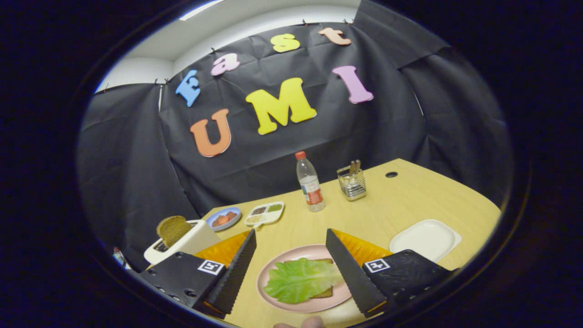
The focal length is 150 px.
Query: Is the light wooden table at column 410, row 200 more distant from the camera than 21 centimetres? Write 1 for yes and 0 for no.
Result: 1
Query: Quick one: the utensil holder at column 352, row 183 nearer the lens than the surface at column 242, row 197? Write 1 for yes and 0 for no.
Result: 1
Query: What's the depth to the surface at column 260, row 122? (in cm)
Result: 81.7 centimetres.
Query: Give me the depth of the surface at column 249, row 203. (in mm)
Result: 789 millimetres.
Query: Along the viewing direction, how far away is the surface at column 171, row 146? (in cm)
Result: 79.6 centimetres.
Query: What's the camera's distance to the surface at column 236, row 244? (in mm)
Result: 102 millimetres.
